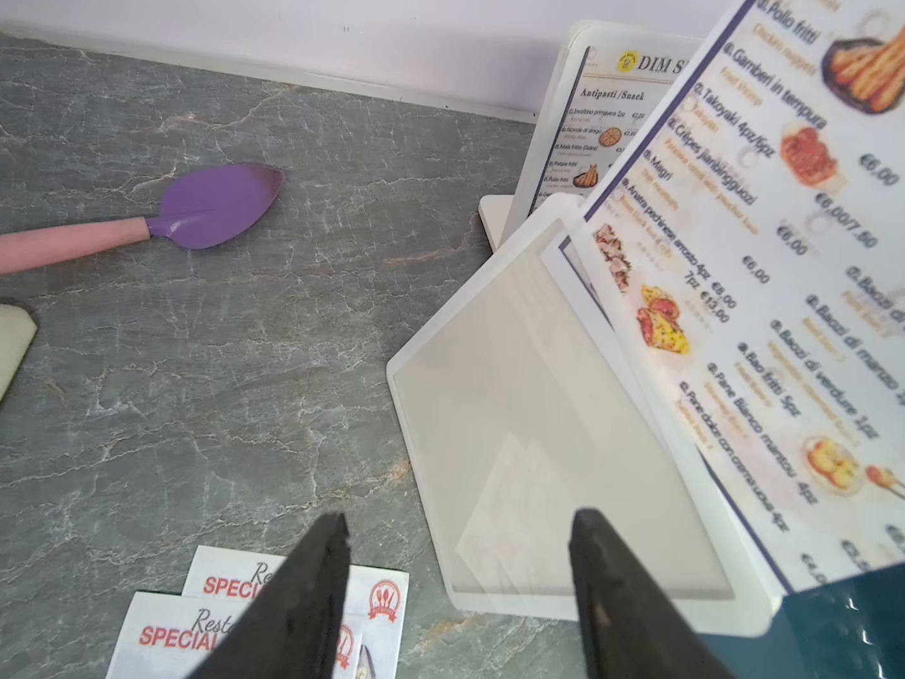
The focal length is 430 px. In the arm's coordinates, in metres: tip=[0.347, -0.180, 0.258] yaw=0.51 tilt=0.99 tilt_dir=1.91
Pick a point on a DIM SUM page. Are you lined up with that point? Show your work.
DIM SUM page: at (821, 218)
Spot straight below the gripper: (362, 540)
Error right in the picture: about 0.111 m
Error up in the picture: about 0.082 m
Picture right, in the arm's axes = (cos(yaw), sin(yaw)) = (cos(0.51), sin(0.51)) = (0.873, 0.488)
Picture up, in the arm's axes = (-sin(yaw), cos(yaw)) = (-0.488, 0.873)
Move = error right * picture right + error up * picture up = 0.111 * (0.873, 0.488) + 0.082 * (-0.488, 0.873) = (0.057, 0.126) m
Goal = tip + move = (0.347, -0.180) + (0.057, 0.126) = (0.404, -0.054) m
Length of the move = sqrt(0.057^2 + 0.126^2) = 0.138 m
Lined up (within 0.02 m)? 0.138 >= 0.02, so no
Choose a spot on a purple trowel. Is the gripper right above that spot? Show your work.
Purple trowel: at (214, 202)
Spot straight below the gripper: (362, 540)
Error right in the picture: about -0.152 m
Error up in the picture: about 0.242 m
Picture right, in the arm's axes = (cos(yaw), sin(yaw)) = (cos(0.51), sin(0.51)) = (0.873, 0.488)
Picture up, in the arm's axes = (-sin(yaw), cos(yaw)) = (-0.488, 0.873)
Move = error right * picture right + error up * picture up = -0.152 * (0.873, 0.488) + 0.242 * (-0.488, 0.873) = (-0.251, 0.137) m
Goal = tip + move = (0.347, -0.180) + (-0.251, 0.137) = (0.096, -0.043) m
Length of the move = sqrt((-0.251)^2 + 0.137^2) = 0.286 m
Lined up (within 0.02 m)? 0.286 >= 0.02, so no
